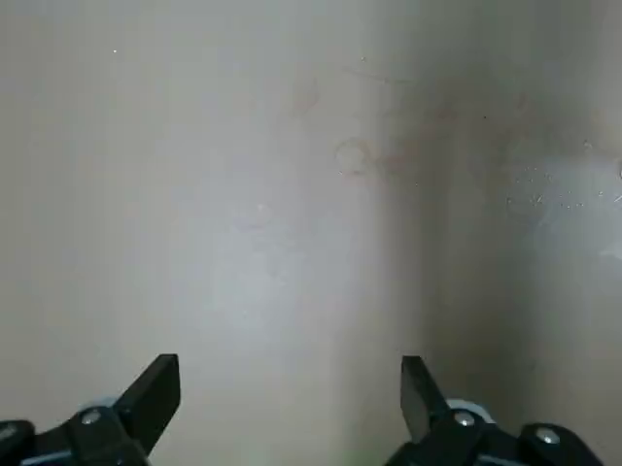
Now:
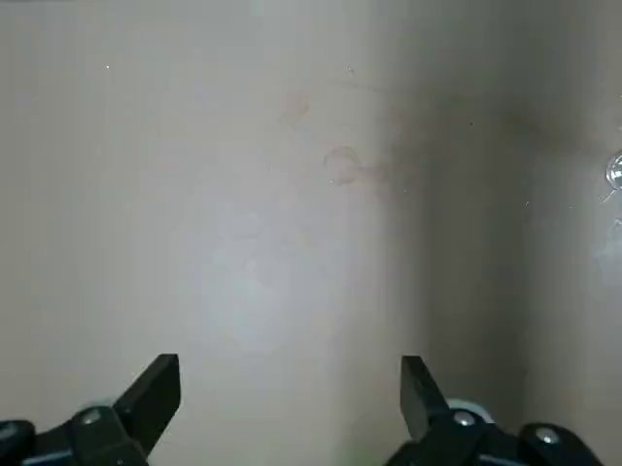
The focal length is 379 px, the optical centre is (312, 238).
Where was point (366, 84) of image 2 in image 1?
[377, 76]
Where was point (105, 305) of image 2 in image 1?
[106, 294]
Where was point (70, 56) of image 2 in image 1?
[74, 39]
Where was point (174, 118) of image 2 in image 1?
[180, 106]
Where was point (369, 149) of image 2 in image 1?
[378, 141]
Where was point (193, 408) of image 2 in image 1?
[194, 399]
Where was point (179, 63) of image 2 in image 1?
[186, 49]
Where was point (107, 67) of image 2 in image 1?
[112, 51]
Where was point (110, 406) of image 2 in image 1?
on the gripper
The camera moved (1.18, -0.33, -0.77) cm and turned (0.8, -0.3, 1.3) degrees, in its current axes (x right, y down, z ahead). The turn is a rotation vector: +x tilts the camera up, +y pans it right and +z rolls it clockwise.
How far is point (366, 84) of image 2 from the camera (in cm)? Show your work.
Match in image 1: (377, 76)
Lens distortion: small
Without the rotation = (377, 76) rotated by (-0.8, 0.3, -1.3) degrees = (375, 81)
Shift in x = 375 - 366 = 9 px, too small to triangulate
Depth ~ 55.2 cm
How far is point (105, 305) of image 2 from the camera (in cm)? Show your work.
Match in image 1: (106, 294)
Lens distortion: small
Without the rotation = (106, 294) rotated by (-0.8, 0.3, -1.3) degrees = (109, 304)
Shift in x = 109 - 105 = 4 px, too small to triangulate
Depth ~ 62.5 cm
